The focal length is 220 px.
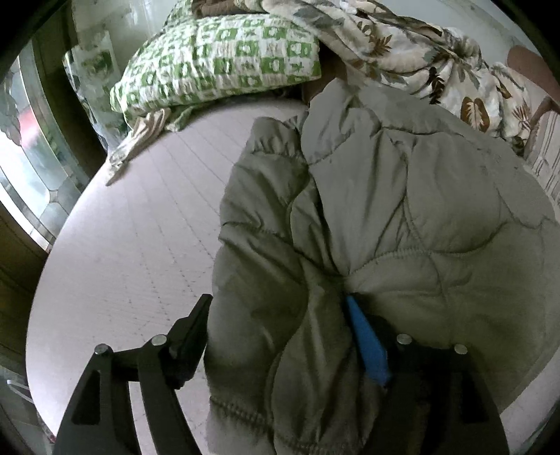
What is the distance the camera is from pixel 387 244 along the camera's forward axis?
0.102m

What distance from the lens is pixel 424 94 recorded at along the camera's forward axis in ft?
1.096

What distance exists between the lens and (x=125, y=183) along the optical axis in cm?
31.4

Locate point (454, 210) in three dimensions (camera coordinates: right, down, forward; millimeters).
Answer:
(93, -16, 86)

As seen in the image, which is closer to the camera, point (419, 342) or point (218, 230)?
point (419, 342)

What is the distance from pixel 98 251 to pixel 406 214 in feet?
1.150

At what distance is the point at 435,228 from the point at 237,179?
130 millimetres

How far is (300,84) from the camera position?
1.460 ft

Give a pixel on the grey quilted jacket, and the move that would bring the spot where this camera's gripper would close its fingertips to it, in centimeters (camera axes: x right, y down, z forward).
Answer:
[385,217], offset (5.7, -4.7, -2.7)

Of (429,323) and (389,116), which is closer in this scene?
(429,323)

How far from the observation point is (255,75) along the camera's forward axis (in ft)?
1.066

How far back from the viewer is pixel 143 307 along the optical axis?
17.7 cm

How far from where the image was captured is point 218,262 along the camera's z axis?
0.349 feet

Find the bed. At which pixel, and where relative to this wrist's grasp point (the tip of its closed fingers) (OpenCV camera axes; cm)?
[133,245], offset (-18.2, -2.8, 9.5)

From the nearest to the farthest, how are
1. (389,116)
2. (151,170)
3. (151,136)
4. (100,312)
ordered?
(389,116) < (100,312) < (151,170) < (151,136)

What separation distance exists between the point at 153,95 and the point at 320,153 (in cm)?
44.5

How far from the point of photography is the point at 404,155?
10.8cm

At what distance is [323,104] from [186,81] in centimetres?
35.3

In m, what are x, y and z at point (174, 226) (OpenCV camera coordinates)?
(-0.126, -0.017, 0.238)
